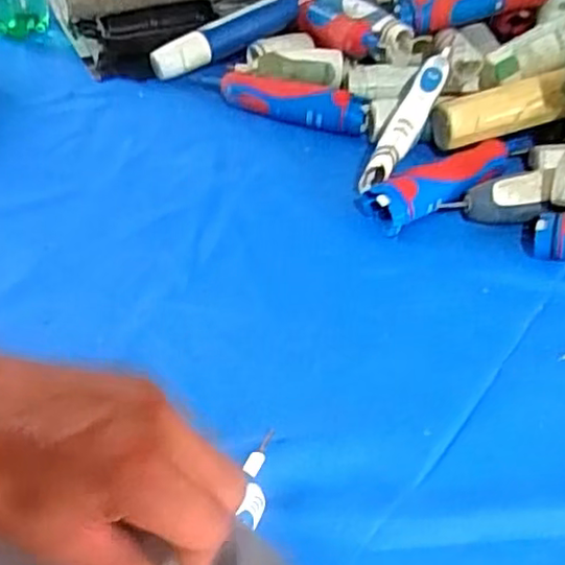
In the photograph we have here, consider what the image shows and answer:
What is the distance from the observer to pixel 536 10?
2.139 feet

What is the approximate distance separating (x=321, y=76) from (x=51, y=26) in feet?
0.92

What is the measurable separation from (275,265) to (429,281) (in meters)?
0.10

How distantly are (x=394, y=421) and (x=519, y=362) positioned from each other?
9.4 cm

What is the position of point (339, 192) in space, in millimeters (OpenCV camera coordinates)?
(41, -63, 534)

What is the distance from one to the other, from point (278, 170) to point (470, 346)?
213 mm

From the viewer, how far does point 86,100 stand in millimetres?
613

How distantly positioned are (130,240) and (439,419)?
9.62 inches

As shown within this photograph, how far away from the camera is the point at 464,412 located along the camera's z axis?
0.39 m

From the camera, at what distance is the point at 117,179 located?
1.747 feet

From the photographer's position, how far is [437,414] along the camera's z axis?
392mm

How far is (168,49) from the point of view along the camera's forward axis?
0.63m

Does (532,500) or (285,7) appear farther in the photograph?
(285,7)

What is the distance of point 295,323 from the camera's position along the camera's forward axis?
437mm

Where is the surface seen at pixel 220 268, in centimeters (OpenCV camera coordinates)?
(-4.4, -0.7, 47.3)

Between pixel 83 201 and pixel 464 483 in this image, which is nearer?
pixel 464 483

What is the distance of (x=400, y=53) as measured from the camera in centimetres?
62.6

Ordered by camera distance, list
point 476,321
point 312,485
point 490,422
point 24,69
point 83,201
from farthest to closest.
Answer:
point 24,69 > point 83,201 > point 476,321 > point 490,422 > point 312,485

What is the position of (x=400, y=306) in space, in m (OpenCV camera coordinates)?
(0.075, 0.019, 0.451)

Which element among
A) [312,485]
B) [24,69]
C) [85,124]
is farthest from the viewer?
[24,69]

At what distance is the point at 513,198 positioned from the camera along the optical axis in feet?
1.67

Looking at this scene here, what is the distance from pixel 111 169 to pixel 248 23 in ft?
0.66

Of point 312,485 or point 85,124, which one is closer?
point 312,485
